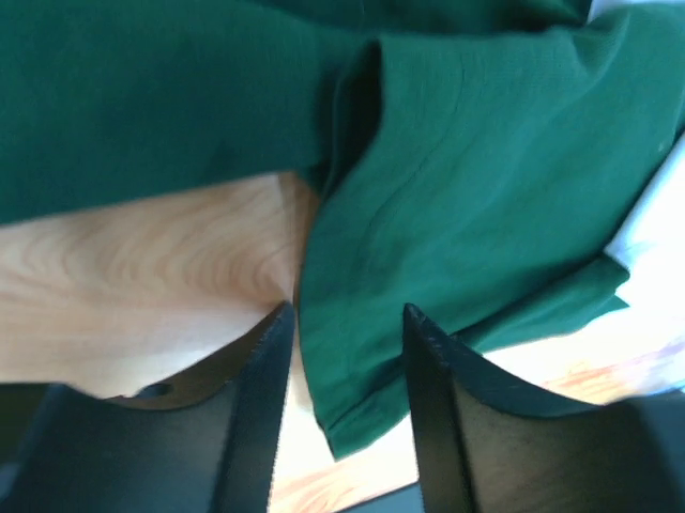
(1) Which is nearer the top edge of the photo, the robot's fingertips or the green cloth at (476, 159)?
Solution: the green cloth at (476, 159)
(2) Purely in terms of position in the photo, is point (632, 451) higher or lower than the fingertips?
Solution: lower
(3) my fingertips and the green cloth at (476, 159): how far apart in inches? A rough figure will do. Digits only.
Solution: 3
